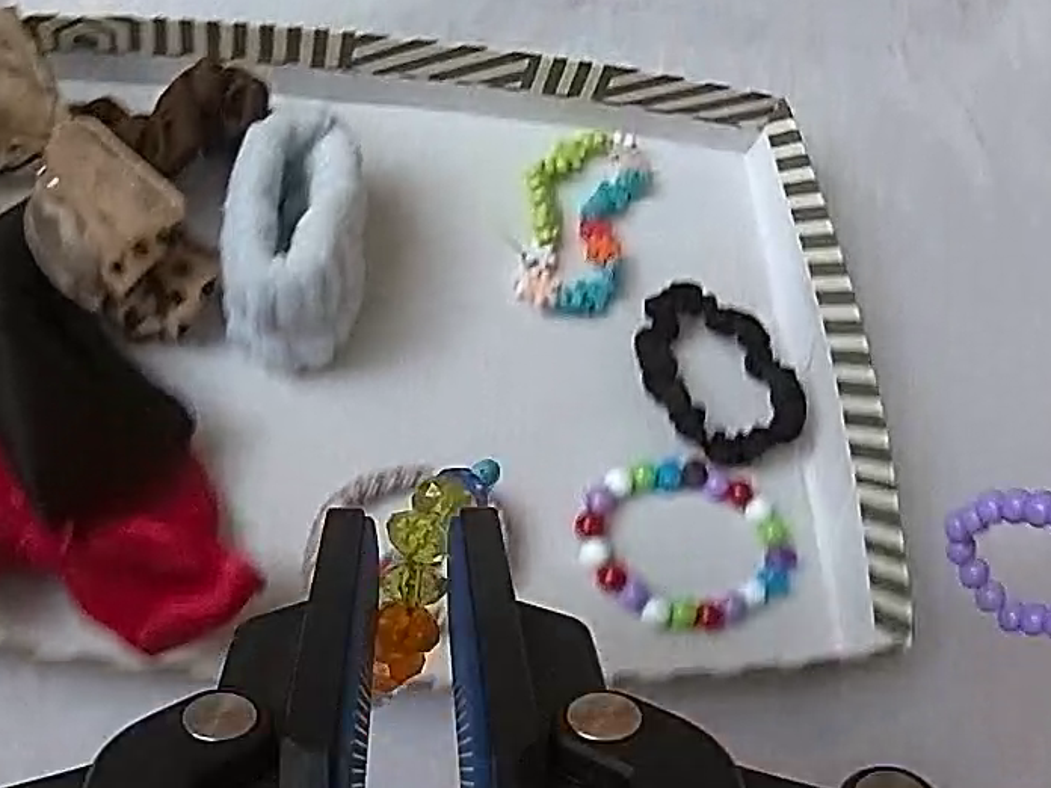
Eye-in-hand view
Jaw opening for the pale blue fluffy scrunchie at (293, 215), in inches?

My estimate is 1.7 in.

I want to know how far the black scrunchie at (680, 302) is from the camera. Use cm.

The camera is 32.4 cm from the black scrunchie at (680, 302).

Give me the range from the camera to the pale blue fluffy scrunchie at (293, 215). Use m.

0.291 m.

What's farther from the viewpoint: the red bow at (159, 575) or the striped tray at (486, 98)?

The striped tray, I'd say.

